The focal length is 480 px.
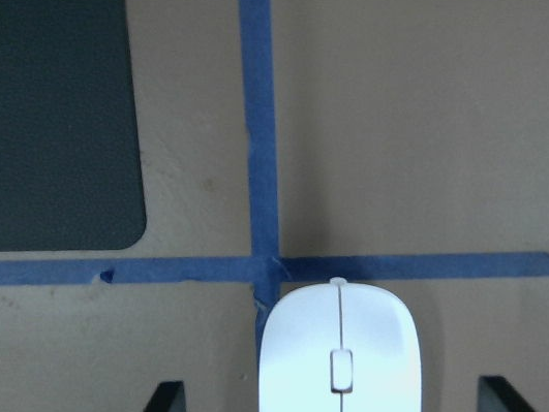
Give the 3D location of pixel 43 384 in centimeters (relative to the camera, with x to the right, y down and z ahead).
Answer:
(-9.2, 7.2, 19.4)

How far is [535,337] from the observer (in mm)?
182

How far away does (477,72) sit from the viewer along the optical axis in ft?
0.51

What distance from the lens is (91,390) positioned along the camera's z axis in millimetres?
194

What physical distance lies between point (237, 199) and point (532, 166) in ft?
0.34

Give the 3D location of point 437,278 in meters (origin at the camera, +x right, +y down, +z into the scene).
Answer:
(0.061, 0.027, 0.176)

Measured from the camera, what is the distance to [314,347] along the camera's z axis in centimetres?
16.3

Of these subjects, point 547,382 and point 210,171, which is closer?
point 210,171

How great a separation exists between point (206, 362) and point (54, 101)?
11.0 cm

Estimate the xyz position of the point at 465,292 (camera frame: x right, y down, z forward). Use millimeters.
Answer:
(72, 33, 178)

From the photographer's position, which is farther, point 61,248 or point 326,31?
point 61,248

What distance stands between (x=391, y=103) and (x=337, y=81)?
0.064 ft

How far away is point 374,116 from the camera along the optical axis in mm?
161

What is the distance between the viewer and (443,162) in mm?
164

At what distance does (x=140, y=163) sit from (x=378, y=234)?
0.09 m

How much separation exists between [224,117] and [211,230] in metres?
0.04

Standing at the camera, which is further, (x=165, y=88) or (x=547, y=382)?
(x=547, y=382)

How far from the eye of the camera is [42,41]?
0.16 metres

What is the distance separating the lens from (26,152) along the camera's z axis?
0.17m

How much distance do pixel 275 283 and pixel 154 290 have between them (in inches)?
1.78

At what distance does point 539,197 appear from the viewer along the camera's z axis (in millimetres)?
167
